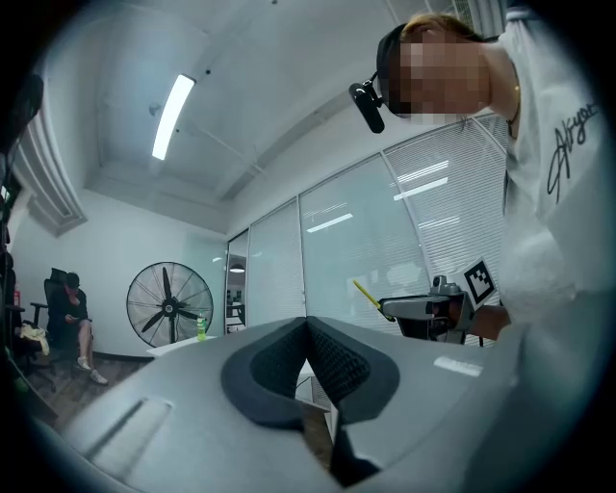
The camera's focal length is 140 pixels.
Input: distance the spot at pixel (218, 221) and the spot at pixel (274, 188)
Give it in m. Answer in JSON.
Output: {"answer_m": 1.68}
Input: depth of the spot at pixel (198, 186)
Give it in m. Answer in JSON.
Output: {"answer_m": 2.72}
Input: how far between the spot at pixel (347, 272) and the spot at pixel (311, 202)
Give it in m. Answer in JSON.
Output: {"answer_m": 0.95}
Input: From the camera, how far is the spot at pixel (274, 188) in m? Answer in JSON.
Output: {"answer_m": 2.29}
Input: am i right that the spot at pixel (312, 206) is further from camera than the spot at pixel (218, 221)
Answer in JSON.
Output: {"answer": false}
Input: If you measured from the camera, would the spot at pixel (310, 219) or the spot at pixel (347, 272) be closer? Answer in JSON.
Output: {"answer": "spot at pixel (347, 272)"}
